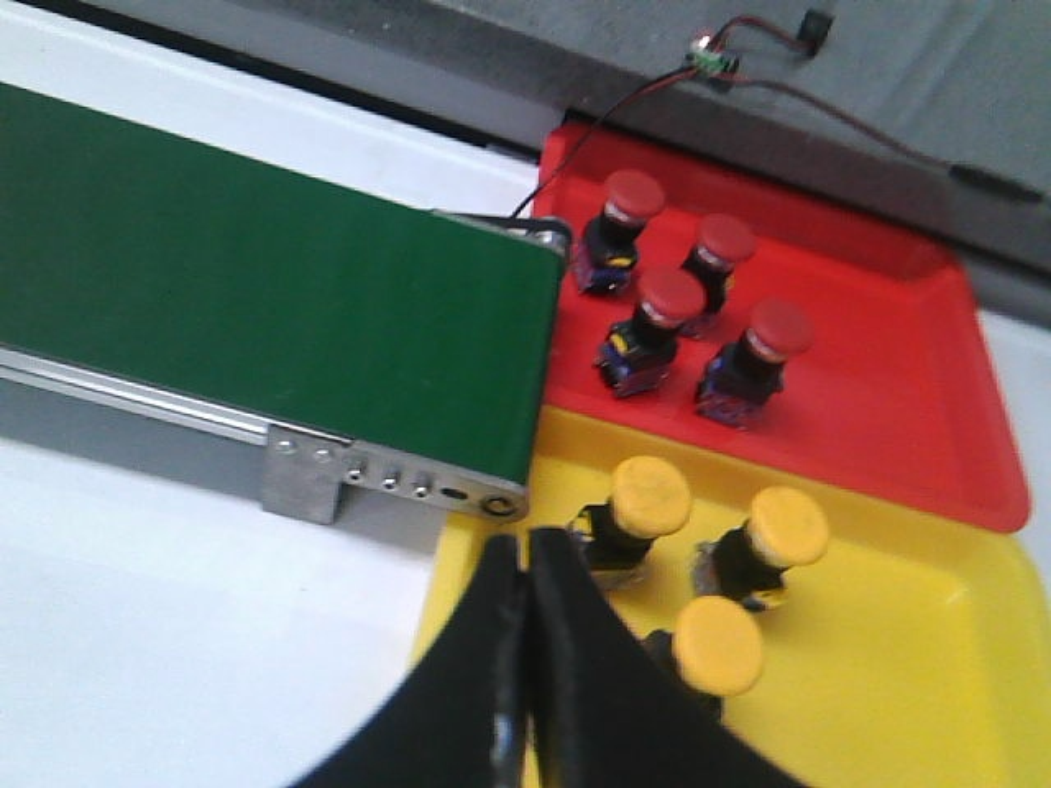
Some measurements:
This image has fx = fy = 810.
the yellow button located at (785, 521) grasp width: 3.7 centimetres.
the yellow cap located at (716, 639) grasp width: 3.6 centimetres.
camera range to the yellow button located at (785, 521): 36.1 centimetres.
